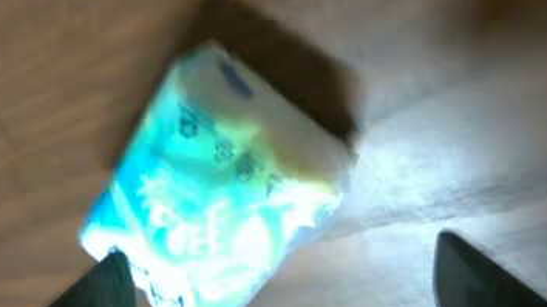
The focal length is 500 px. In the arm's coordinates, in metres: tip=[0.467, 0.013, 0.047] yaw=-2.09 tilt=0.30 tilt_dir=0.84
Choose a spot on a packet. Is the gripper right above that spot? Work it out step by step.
Packet: at (220, 193)
Spot straight below the gripper: (301, 206)
Offset right in the image: about -0.019 m
Offset up in the image: about 0.003 m
Image right, in the arm's axes = (cos(yaw), sin(yaw)) = (cos(-2.09), sin(-2.09)) = (-0.496, -0.868)
Image up, in the arm's axes = (-sin(yaw), cos(yaw)) = (0.868, -0.496)
Move = offset right * image right + offset up * image up = -0.019 * (-0.496, -0.868) + 0.003 * (0.868, -0.496) = (0.012, 0.015) m
New position = tip + move = (0.467, 0.013) + (0.012, 0.015) = (0.479, 0.028) m
Length of the move = sqrt(0.012^2 + 0.015^2) = 0.019 m
Lined up (within 0.02 m)? 0.019 < 0.02, so yes
